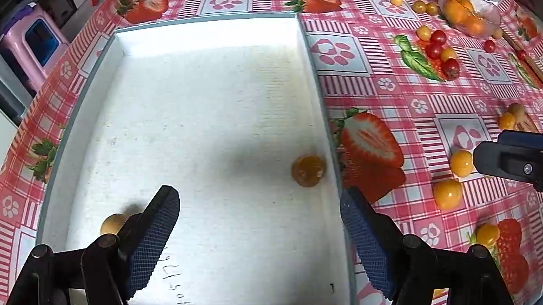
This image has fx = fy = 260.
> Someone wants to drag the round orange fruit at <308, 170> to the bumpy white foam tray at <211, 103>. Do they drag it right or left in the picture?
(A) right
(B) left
(B)
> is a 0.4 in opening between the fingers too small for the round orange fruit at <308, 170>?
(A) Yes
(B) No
(A)
